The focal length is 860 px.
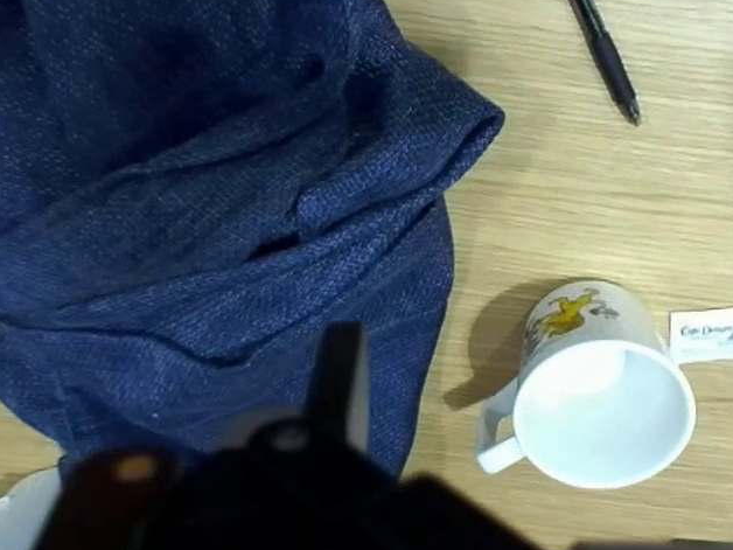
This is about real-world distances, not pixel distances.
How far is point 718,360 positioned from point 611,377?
77 mm

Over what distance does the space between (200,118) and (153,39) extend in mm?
41

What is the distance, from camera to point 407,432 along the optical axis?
546 millimetres

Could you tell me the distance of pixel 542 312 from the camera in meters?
0.495

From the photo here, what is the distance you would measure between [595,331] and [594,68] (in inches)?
5.61

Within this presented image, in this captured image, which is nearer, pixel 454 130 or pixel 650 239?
pixel 454 130

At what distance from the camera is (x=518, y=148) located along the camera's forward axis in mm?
480

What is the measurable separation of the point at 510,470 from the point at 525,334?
111 mm

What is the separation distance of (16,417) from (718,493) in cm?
47.2

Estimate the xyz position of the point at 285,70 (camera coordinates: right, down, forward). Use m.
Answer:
(-0.036, -0.093, 0.392)

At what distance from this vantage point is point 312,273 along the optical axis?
46.1cm

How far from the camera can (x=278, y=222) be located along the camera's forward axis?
43.4cm

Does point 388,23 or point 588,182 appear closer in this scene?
point 388,23

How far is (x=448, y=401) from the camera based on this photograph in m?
0.567

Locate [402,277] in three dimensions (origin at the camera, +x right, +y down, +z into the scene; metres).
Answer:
(0.021, 0.001, 0.495)

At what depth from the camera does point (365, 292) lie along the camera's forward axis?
473mm

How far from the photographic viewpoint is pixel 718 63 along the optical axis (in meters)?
0.444

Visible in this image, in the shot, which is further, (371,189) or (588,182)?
(588,182)

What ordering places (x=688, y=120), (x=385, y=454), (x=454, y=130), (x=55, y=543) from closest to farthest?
(x=55, y=543)
(x=454, y=130)
(x=688, y=120)
(x=385, y=454)

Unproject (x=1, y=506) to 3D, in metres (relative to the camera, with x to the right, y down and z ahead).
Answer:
(-0.241, 0.154, 0.596)

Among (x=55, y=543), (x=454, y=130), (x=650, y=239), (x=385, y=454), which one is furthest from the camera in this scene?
(x=385, y=454)

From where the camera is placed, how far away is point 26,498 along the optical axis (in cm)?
59.4

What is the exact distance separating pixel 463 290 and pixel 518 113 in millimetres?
116
